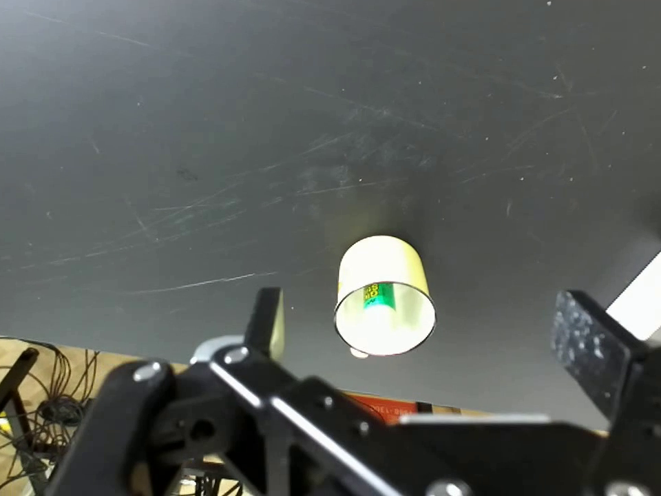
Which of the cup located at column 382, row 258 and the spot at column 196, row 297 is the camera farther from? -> The spot at column 196, row 297.
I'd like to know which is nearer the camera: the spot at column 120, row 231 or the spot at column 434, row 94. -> The spot at column 434, row 94.
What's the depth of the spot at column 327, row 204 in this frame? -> 0.501 m.
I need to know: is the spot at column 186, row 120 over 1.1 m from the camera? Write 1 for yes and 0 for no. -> 0
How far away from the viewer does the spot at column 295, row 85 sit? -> 0.433 m.
